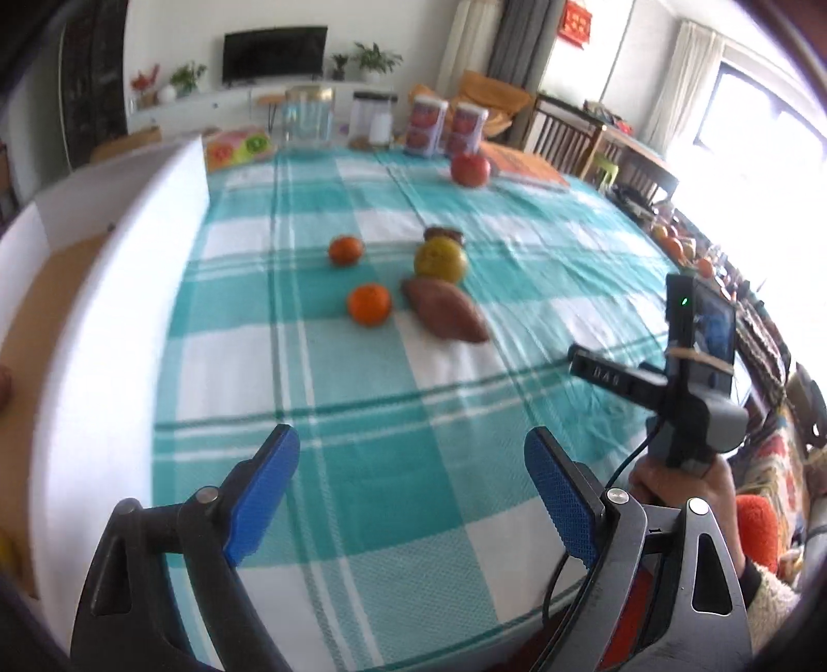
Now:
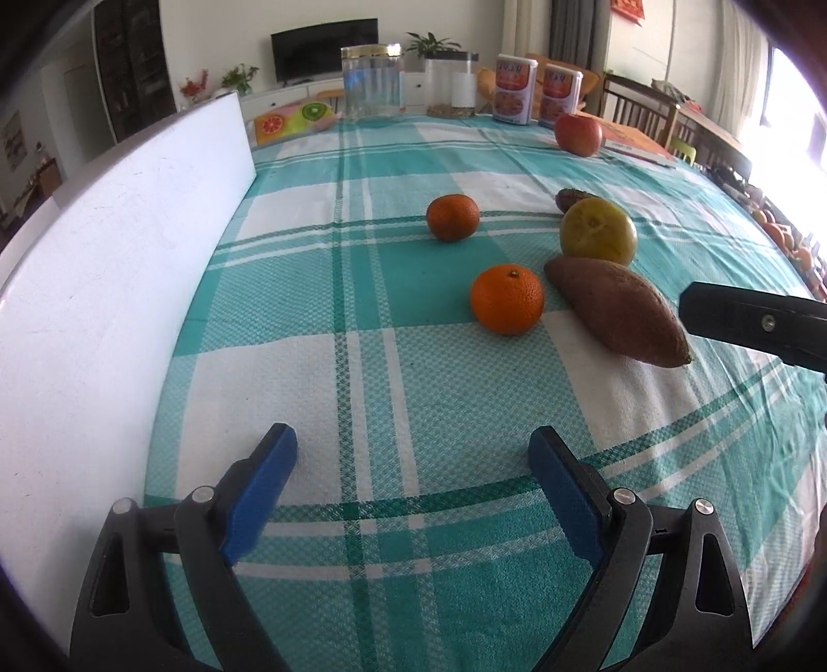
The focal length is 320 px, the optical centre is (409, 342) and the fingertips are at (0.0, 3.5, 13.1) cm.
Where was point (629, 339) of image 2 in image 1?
[445, 329]
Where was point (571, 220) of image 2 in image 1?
[420, 253]
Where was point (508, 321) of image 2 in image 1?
[367, 318]
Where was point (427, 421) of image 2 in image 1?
[320, 370]
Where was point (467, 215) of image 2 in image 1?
[354, 250]
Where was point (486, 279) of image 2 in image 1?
[356, 293]
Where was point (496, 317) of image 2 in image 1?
[360, 315]
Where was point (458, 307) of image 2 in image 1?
[342, 309]
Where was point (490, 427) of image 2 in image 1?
[355, 375]
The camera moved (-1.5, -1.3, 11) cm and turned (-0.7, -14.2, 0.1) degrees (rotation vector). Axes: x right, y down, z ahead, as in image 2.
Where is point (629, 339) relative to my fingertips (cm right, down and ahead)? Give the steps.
Match in image 1: (445, 329)
Lens distortion: too large to triangulate
Estimated depth ≈ 11.9 cm
Right of the camera ≈ 9.9 cm
Down from the camera ≈ -0.1 cm
From the fingertips = (right, down, depth) - fingertips = (9.9, -0.1, 11.9) - (0.0, 3.5, 13.1) = (9.9, -3.6, -1.2) cm
Between the fingers? no
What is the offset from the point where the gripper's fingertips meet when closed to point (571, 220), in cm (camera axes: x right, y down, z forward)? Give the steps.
Match in image 1: (420, 253)
Lens distortion: too large to triangulate
Estimated depth ≈ 15.6 cm
Right of the camera ≈ 9.2 cm
Down from the camera ≈ -6.9 cm
From the fingertips = (right, down, depth) - fingertips = (9.2, -6.9, 15.6) - (0.0, 3.5, 13.1) = (9.2, -10.4, 2.5) cm
Between the fingers? no
